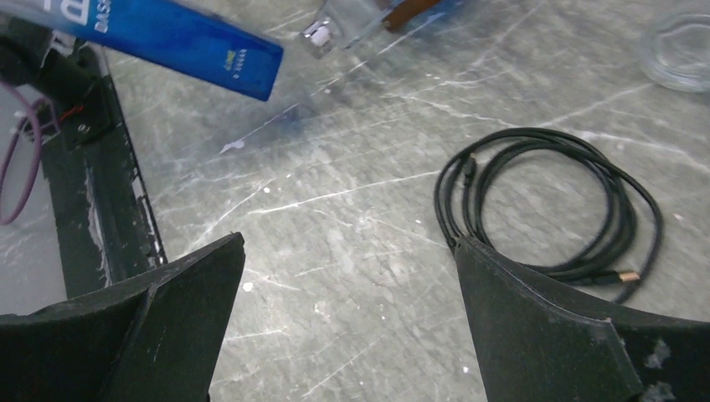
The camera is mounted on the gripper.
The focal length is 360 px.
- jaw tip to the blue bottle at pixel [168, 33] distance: 297 millimetres
